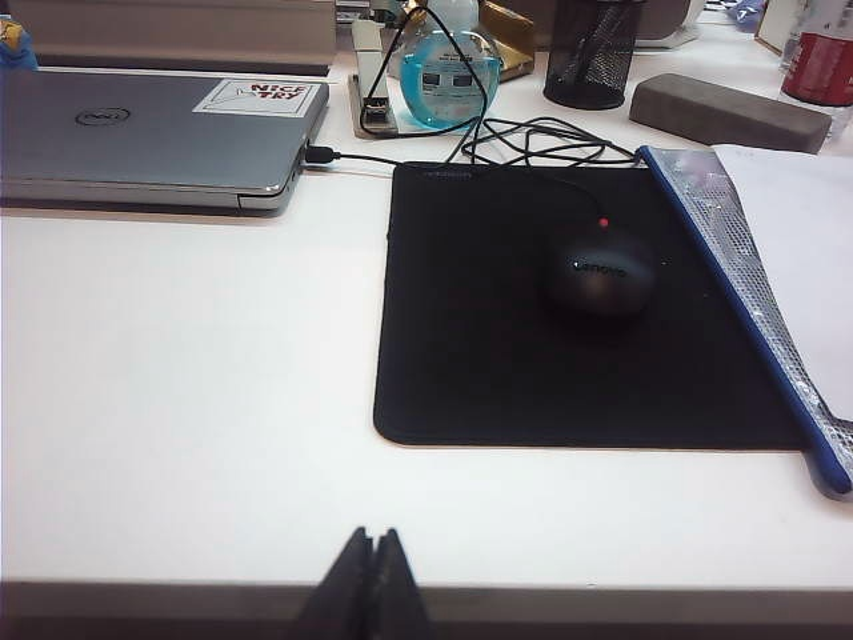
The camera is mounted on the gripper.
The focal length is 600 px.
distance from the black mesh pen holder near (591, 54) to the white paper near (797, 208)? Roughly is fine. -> 28 cm
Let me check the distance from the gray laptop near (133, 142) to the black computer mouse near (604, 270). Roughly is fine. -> 35 cm
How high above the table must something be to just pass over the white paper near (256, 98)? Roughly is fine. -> 2 cm
